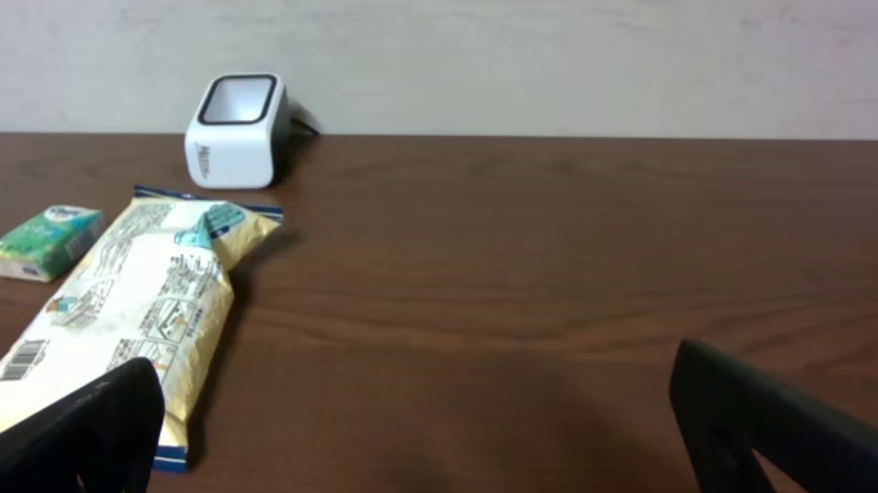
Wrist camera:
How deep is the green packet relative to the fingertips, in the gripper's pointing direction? About 10.1 inches
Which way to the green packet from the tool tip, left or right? Left
